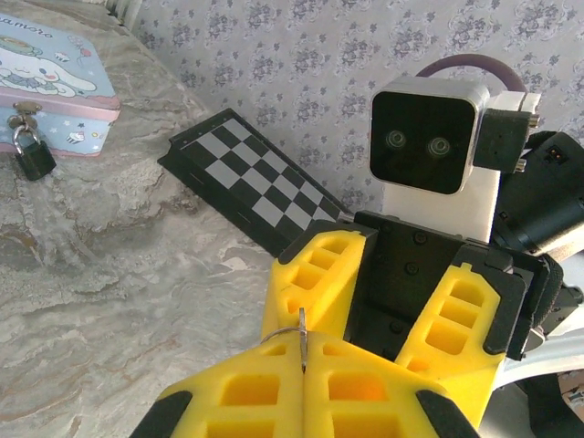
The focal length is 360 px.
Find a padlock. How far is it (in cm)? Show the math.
Pixel: (35, 159)
Endpoints: (17, 158), (46, 143)
Size in pixels = √((46 - 17)² + (158 - 143)²) = 33 px
Real size ≈ 3.0 cm
Depth = focal length × real size / size in pixels = 360 × 3.0 / 33 = 32.7 cm
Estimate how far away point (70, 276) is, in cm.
32.2
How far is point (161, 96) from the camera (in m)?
0.58
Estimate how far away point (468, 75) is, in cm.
54.8
